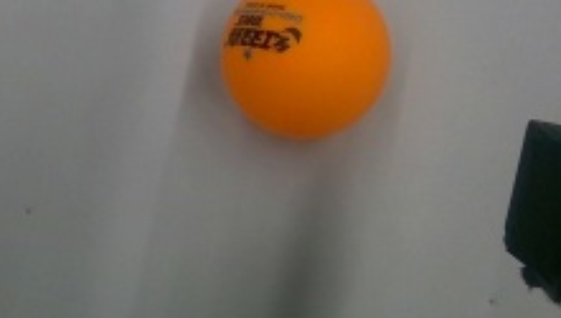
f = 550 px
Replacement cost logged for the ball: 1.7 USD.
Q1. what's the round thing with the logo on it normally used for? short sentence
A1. It's normally used for playing table tennis.

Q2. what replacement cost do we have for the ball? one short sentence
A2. The ball's replacement cost is 1.7 USD.

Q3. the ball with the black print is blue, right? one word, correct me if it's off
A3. Orange

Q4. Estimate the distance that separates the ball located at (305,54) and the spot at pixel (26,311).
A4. about 108 mm

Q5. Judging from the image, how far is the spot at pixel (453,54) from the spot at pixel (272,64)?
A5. about 64 mm

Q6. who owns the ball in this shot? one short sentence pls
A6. I can't tell who owns the ball from a photo.

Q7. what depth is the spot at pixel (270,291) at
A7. about 156 mm

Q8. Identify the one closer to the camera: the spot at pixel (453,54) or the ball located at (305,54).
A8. the ball located at (305,54)

